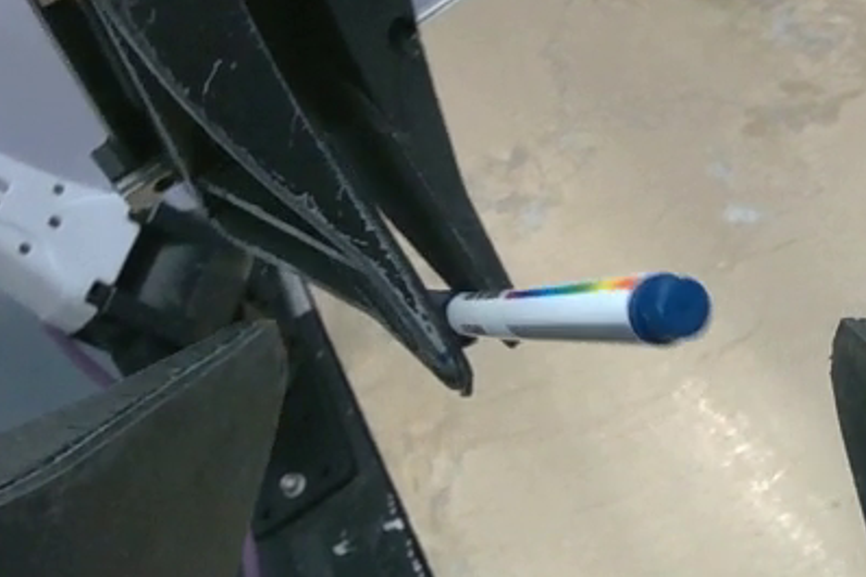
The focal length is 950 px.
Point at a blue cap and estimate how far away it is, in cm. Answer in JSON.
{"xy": [671, 308], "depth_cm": 13.1}
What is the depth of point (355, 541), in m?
0.506
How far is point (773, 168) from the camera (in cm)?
55.7
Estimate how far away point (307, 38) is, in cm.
20.1
